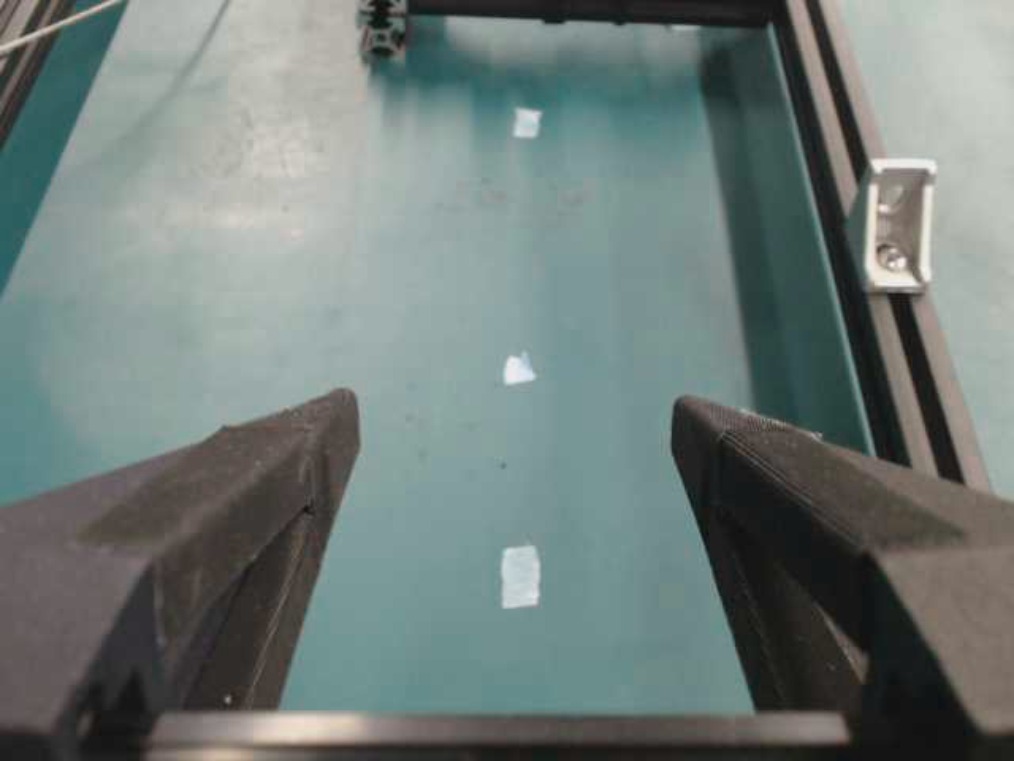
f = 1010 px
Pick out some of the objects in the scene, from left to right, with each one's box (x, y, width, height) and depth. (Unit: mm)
white tape piece: [501, 545, 39, 64]; 278 mm
white tape piece: [502, 352, 35, 33]; 321 mm
white tape piece: [513, 108, 29, 32]; 396 mm
black aluminum profile: [775, 0, 214, 490]; 269 mm
silver metal corner bracket: [848, 159, 88, 134]; 306 mm

